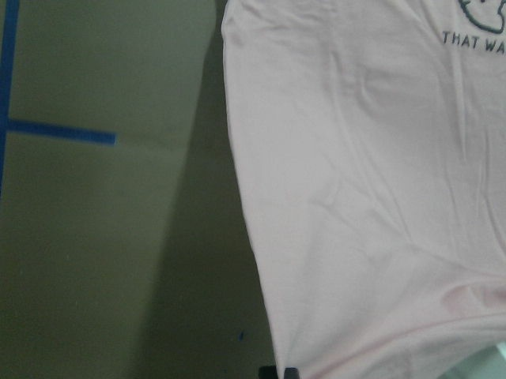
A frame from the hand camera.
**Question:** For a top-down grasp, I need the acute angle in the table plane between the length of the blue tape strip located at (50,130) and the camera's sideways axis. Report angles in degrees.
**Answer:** Roughly 8°.

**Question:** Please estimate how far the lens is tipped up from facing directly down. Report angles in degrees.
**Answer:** Roughly 7°.

